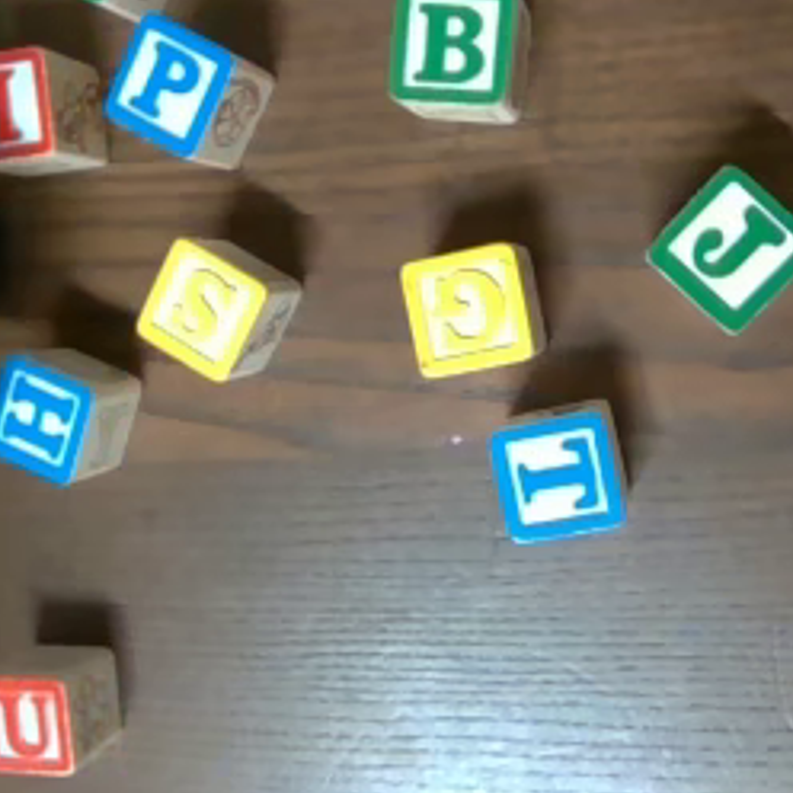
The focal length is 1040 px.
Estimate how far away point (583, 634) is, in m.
0.301
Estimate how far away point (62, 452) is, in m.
0.298
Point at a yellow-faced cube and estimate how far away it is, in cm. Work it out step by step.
Location: (474, 308)
Edge pixels: (409, 322), (535, 297)
Size in the image = sqrt((535 - 409)**2 + (322 - 297)**2) = 128 px
True size ~ 3.3 cm
Depth = focal length * true size / size in the image = 1040 * 3.3 / 128 = 26.8 cm
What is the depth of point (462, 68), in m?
0.258
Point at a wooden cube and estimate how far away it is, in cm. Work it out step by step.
Location: (27, 94)
Edge pixels: (21, 48), (37, 175)
Size in the image = sqrt((37 - 21)**2 + (175 - 48)**2) = 128 px
True size ~ 3.4 cm
Depth = focal length * true size / size in the image = 1040 * 3.4 / 128 = 27.6 cm
